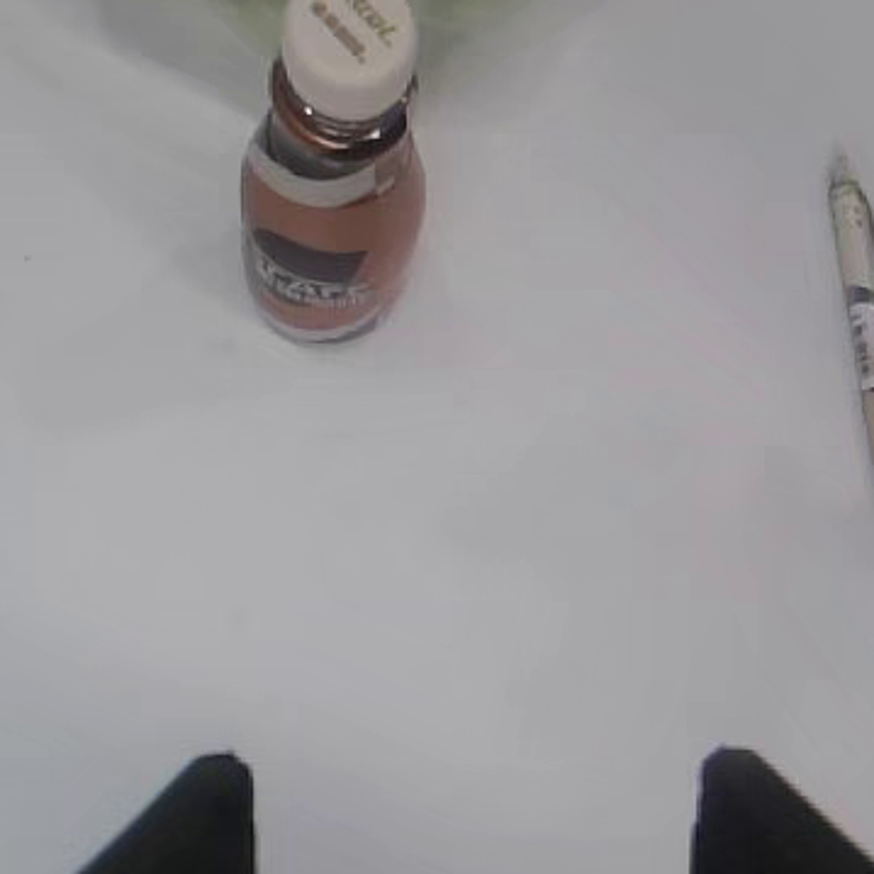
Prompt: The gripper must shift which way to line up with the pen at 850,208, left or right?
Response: right

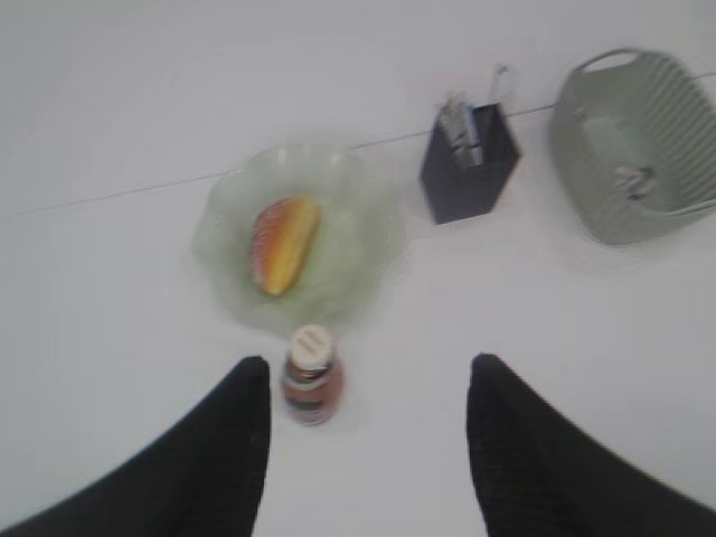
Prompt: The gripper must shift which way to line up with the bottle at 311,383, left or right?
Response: left

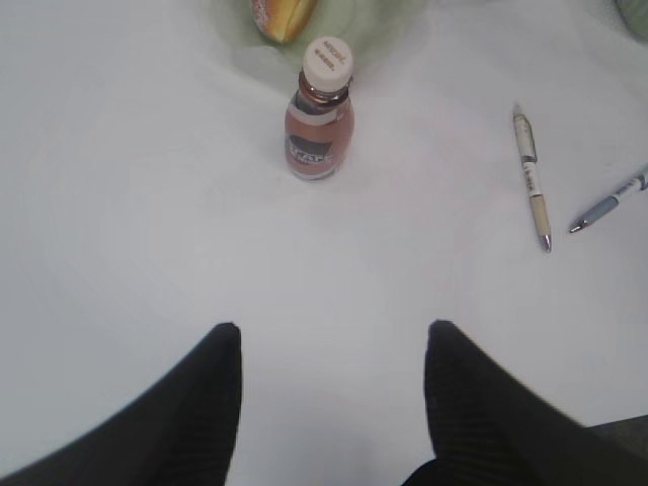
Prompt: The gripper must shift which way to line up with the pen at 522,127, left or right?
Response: right

